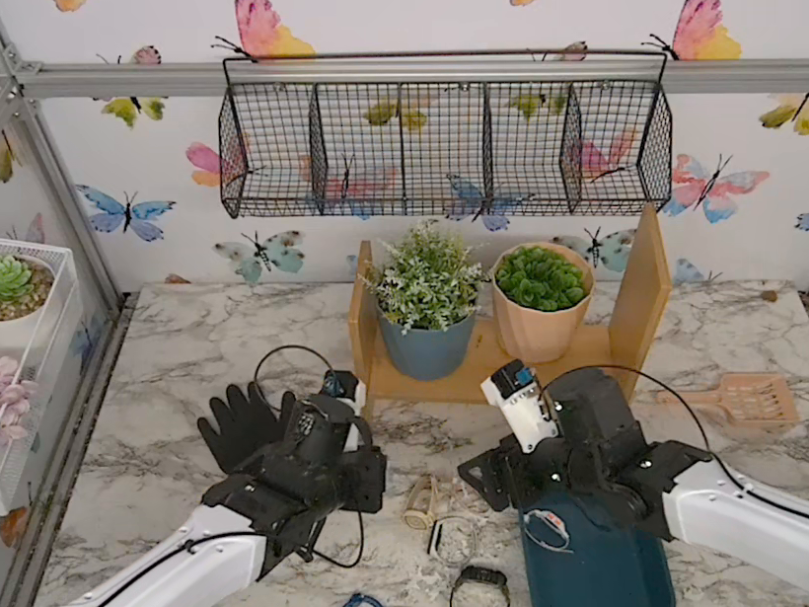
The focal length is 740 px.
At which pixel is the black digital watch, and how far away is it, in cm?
(483, 572), 87.4 cm
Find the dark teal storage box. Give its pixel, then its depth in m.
(624, 596), 0.904 m
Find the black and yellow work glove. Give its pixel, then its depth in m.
(241, 428), 1.054 m
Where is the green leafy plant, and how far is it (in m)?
(424, 283), 0.906 m
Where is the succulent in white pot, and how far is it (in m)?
(0, 299), 0.726 m
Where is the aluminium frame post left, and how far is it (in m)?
(14, 96), 0.947 m
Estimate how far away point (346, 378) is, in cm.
77.9
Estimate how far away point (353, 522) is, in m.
0.97
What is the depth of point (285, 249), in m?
1.22
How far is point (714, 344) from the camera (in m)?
1.17
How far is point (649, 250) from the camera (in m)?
0.87
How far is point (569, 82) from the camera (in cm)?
93.7
